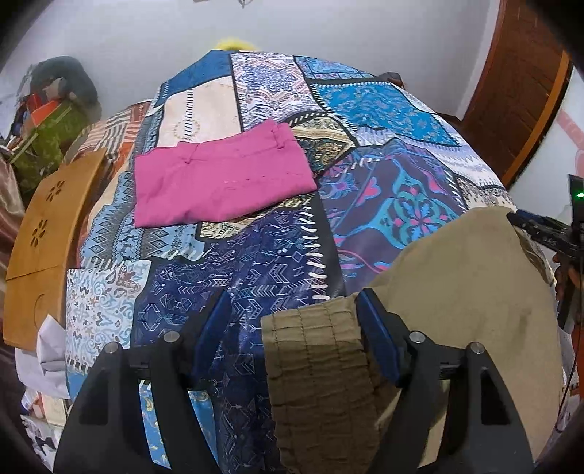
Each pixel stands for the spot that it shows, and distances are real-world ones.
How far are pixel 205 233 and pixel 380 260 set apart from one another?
202 millimetres

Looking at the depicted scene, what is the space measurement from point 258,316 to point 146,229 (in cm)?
20.3

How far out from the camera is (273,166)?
294 millimetres

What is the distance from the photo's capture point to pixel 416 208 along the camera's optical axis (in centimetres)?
18.6

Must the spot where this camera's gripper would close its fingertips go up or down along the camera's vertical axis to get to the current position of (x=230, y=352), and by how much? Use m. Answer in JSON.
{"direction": "down", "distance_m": 0.049}

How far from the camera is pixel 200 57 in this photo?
0.869 meters

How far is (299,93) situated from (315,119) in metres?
0.142

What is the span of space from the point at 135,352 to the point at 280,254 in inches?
5.36

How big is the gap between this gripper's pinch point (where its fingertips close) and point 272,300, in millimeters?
33

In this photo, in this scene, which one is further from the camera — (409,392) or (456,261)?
(456,261)

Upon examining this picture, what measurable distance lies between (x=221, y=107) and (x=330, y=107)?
0.216 m

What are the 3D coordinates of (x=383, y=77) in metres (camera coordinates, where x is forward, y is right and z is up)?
(1.151, 0.611, 1.067)

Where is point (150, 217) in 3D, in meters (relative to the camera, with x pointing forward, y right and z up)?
(0.257, -0.192, 0.024)

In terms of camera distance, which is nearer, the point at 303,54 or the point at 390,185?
the point at 390,185

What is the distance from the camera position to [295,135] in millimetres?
332

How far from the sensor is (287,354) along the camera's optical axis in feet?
0.306

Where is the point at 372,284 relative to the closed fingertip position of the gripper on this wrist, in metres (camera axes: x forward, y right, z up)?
(0.001, 0.049, 0.004)

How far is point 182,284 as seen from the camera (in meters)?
0.201

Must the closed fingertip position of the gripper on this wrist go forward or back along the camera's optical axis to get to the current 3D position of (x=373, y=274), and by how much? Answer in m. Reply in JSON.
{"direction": "forward", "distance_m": 0.023}

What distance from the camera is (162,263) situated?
8.44 inches

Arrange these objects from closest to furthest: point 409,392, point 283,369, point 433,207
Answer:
point 409,392, point 283,369, point 433,207

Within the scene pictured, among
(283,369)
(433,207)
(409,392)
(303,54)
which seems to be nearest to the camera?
(409,392)

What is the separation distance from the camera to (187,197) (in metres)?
0.275

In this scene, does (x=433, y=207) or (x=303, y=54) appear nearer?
(x=433, y=207)

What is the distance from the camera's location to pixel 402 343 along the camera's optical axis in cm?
6.8

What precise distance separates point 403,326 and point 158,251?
0.249 m

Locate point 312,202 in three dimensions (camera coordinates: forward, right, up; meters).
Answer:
(0.224, 0.020, 0.033)
